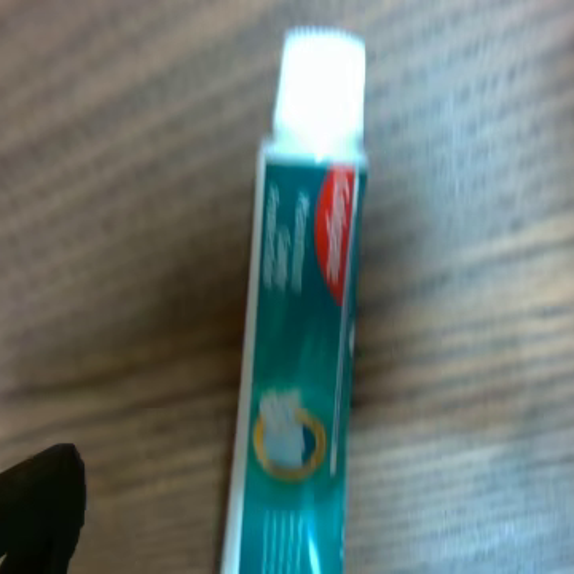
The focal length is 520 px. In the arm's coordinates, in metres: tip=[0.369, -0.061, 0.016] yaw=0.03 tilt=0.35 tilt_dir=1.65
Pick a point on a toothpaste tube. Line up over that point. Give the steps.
Toothpaste tube: at (287, 480)
Going straight down, the gripper lands at: (337, 453)
Error right in the picture ≈ -0.010 m
Error up in the picture ≈ -0.006 m
Picture right, in the arm's axes = (cos(yaw), sin(yaw)) = (cos(0.03), sin(0.03)) = (1.000, 0.030)
Picture up, in the arm's axes = (-sin(yaw), cos(yaw)) = (-0.030, 1.000)
Move = error right · picture right + error up · picture up = -0.010 · (1.000, 0.030) + (-0.006) · (-0.030, 1.000) = (-0.010, -0.006) m
Target = tip + move = (0.369, -0.061) + (-0.010, -0.006) = (0.359, -0.067) m
Length of the move = √((-0.010)² + (-0.006)²) = 0.012 m
Lined up before the move (within 0.02 m)? 0.012 < 0.02, so yes
